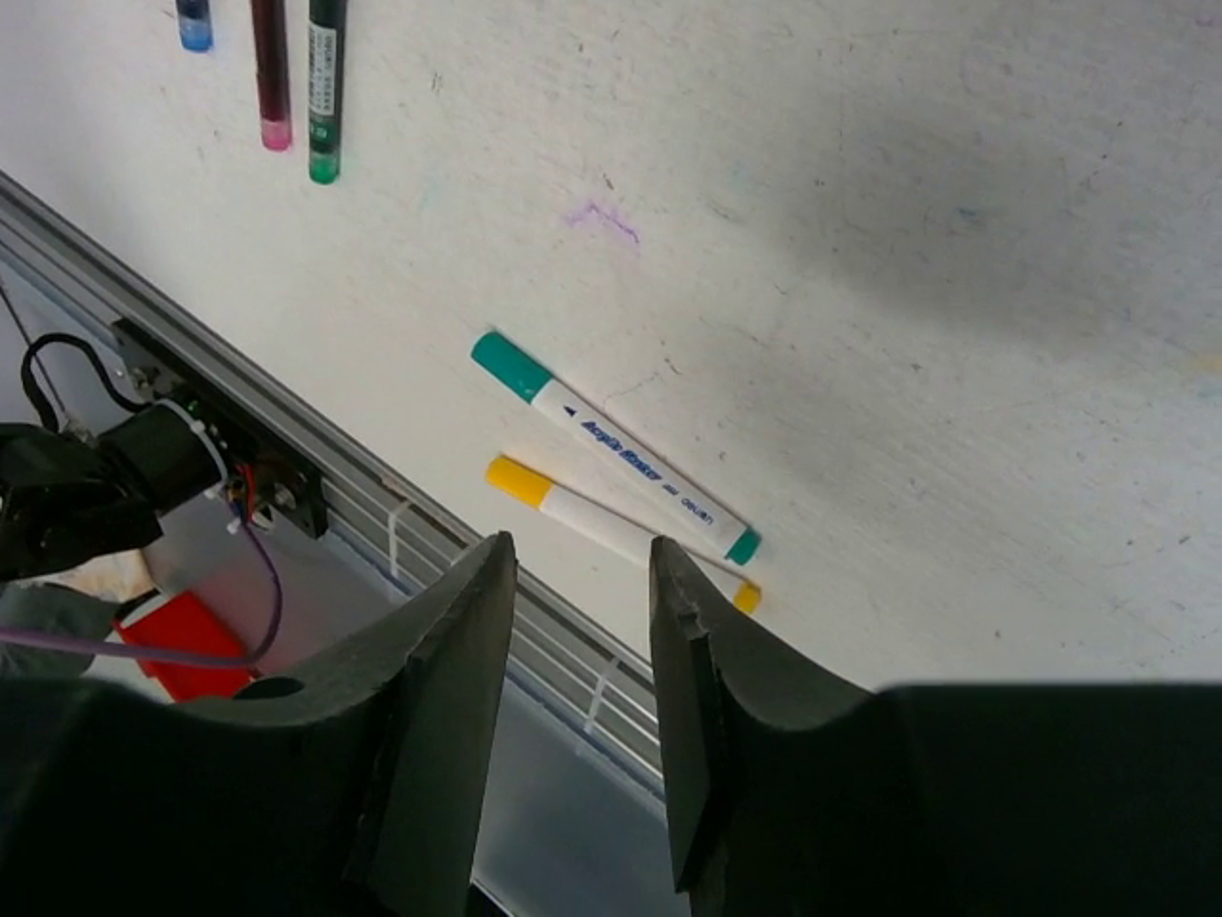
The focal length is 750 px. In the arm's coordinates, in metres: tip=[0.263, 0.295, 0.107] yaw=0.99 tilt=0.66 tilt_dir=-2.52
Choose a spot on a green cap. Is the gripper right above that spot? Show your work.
Green cap: at (493, 352)
Where the gripper would land: (787, 364)
Error right in the image ≈ -0.107 m
Error up in the image ≈ -0.028 m
Image right, in the arm's axes = (cos(yaw), sin(yaw)) = (cos(0.99), sin(0.99)) = (0.549, 0.836)
Image up, in the arm's axes = (-sin(yaw), cos(yaw)) = (-0.836, 0.549)
Move = error right × image right + error up × image up = -0.107 × (0.549, 0.836) + (-0.028) × (-0.836, 0.549) = (-0.035, -0.105) m
Goal = tip + move = (0.263, 0.295) + (-0.035, -0.105) = (0.228, 0.190) m
Distance to move = √((-0.035)² + (-0.105)²) = 0.111 m
Lined up (within 0.02 m)? 0.111 ≥ 0.02, so no
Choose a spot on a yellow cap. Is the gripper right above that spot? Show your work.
Yellow cap: at (506, 476)
Where the gripper would land: (787, 364)
Error right in the image ≈ -0.109 m
Error up in the image ≈ -0.089 m
Image right, in the arm's axes = (cos(yaw), sin(yaw)) = (cos(0.99), sin(0.99)) = (0.549, 0.836)
Image up, in the arm's axes = (-sin(yaw), cos(yaw)) = (-0.836, 0.549)
Move = error right × image right + error up × image up = -0.109 × (0.549, 0.836) + (-0.089) × (-0.836, 0.549) = (0.015, -0.140) m
Goal = tip + move = (0.263, 0.295) + (0.015, -0.140) = (0.278, 0.155) m
Distance to move = √(0.015² + (-0.140)²) = 0.141 m
Lined up (within 0.02 m)? 0.141 ≥ 0.02, so no
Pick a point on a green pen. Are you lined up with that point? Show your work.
Green pen: at (329, 77)
Where the gripper would land: (787, 364)
Error right in the image ≈ -0.168 m
Error up in the image ≈ 0.055 m
Image right, in the arm's axes = (cos(yaw), sin(yaw)) = (cos(0.99), sin(0.99)) = (0.549, 0.836)
Image up, in the arm's axes = (-sin(yaw), cos(yaw)) = (-0.836, 0.549)
Move = error right × image right + error up × image up = -0.168 × (0.549, 0.836) + 0.055 × (-0.836, 0.549) = (-0.138, -0.110) m
Goal = tip + move = (0.263, 0.295) + (-0.138, -0.110) = (0.125, 0.185) m
Distance to move = √((-0.138)² + (-0.110)²) = 0.176 m
Lined up (within 0.02 m)? 0.176 ≥ 0.02, so no
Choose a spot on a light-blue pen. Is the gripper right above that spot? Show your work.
Light-blue pen: at (736, 543)
Where the gripper would land: (787, 364)
Error right in the image ≈ -0.005 m
Error up in the image ≈ -0.068 m
Image right, in the arm's axes = (cos(yaw), sin(yaw)) = (cos(0.99), sin(0.99)) = (0.549, 0.836)
Image up, in the arm's axes = (-sin(yaw), cos(yaw)) = (-0.836, 0.549)
Move = error right × image right + error up × image up = -0.005 × (0.549, 0.836) + (-0.068) × (-0.836, 0.549) = (0.054, -0.042) m
Goal = tip + move = (0.263, 0.295) + (0.054, -0.042) = (0.317, 0.253) m
Distance to move = √(0.054² + (-0.042)²) = 0.068 m
Lined up (within 0.02 m)? 0.068 ≥ 0.02, so no
